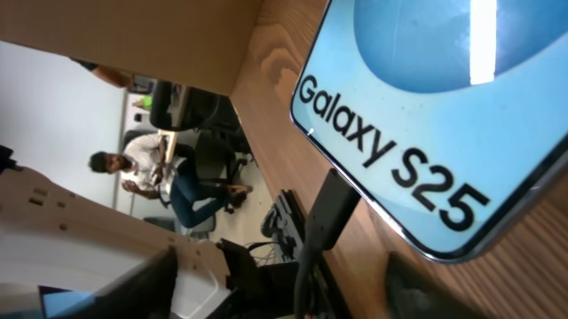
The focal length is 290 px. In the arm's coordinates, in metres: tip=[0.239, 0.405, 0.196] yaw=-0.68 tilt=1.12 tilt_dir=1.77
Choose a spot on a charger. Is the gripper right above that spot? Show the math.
Charger: pixel (324, 217)
Spot straight below the gripper: (528, 238)
Error right in the image: about 0.017 m, ignoring height (the point only appears left of the landing spot because of the viewpoint)
Error up in the image: about 0.015 m
Image right, in the arm's axes = (cos(yaw), sin(yaw)) = (cos(-0.68), sin(-0.68)) = (0.778, -0.629)
Image up, in the arm's axes = (-sin(yaw), cos(yaw)) = (0.629, 0.778)
Move = error right * image right + error up * image up = 0.017 * (0.778, -0.629) + 0.015 * (0.629, 0.778) = (0.023, 0.001) m
Target = tip + move = (0.239, 0.405) + (0.023, 0.001) = (0.262, 0.406) m
Length of the move = sqrt(0.023^2 + 0.001^2) = 0.023 m
Lined up (within 0.02 m)? 0.023 >= 0.02, so no
